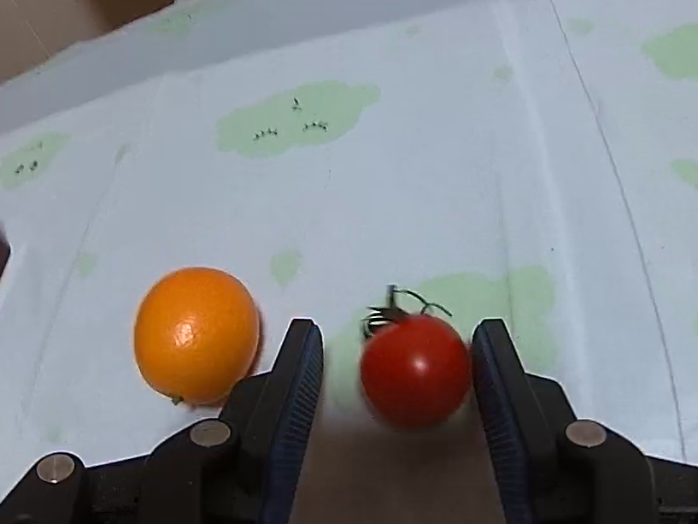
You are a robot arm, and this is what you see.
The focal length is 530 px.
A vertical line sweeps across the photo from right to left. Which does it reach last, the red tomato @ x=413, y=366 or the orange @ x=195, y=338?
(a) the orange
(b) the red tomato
a
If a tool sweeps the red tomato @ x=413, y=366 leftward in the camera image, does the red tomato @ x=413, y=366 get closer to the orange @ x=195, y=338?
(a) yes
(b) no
a
